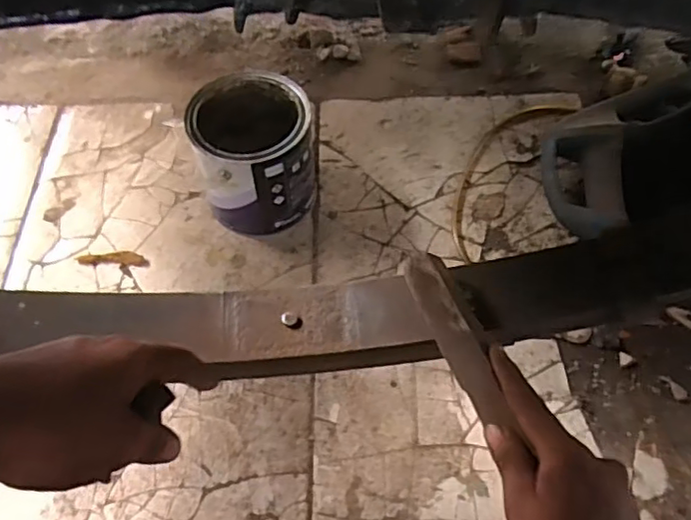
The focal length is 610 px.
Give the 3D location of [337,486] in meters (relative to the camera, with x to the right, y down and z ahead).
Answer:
(-0.009, 0.242, 0.656)

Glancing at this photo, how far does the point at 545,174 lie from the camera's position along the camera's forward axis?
806 mm

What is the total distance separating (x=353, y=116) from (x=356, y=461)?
480 mm

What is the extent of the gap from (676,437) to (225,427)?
1.651ft

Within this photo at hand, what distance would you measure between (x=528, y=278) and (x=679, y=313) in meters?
0.378

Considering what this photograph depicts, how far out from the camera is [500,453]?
0.389 metres

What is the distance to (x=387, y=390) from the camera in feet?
2.330

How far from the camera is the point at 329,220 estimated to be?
815 mm

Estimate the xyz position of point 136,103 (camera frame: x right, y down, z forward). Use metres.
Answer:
(-0.311, -0.232, 0.911)

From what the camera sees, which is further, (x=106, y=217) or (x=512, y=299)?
(x=106, y=217)

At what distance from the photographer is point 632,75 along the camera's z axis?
2.792ft

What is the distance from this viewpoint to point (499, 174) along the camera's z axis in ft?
2.754

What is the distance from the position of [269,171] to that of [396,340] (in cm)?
30.4

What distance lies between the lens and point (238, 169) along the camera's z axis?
686 mm

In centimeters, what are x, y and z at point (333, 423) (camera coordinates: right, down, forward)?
(-1.4, 18.4, 69.1)

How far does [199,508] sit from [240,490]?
4.5cm

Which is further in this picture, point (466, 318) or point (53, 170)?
point (53, 170)

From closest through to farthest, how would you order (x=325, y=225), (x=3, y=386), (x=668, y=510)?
(x=3, y=386), (x=668, y=510), (x=325, y=225)

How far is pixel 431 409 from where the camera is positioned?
70.0cm

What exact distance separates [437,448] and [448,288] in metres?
0.299

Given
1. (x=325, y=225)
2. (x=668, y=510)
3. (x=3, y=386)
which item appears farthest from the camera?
(x=325, y=225)

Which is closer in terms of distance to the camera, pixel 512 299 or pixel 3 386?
pixel 3 386

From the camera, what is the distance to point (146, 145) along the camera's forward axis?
87.2cm
